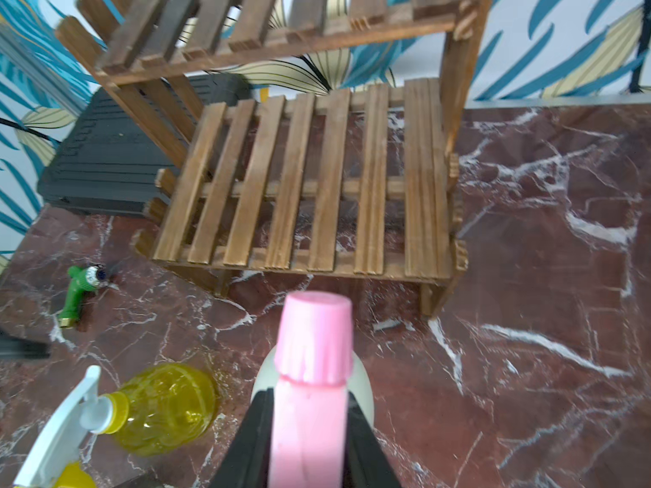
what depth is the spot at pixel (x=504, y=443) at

30.5 centimetres

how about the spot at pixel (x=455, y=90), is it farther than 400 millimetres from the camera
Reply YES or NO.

NO

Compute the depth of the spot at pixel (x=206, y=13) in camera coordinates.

22.3 centimetres

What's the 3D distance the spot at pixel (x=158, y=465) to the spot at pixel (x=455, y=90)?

49.9 centimetres

